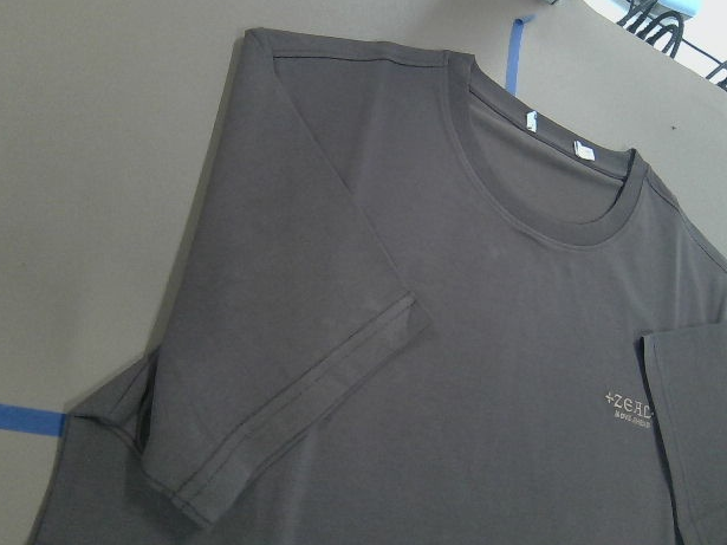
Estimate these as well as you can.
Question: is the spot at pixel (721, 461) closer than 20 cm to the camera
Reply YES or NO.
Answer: NO

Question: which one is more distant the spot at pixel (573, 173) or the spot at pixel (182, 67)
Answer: spot at pixel (573, 173)

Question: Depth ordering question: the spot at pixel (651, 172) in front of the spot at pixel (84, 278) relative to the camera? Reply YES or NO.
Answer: NO

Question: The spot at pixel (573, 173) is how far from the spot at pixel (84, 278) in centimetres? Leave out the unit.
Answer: 34.8

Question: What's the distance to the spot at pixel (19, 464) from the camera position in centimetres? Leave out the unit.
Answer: 23.5

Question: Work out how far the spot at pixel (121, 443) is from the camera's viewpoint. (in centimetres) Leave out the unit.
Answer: 25.0

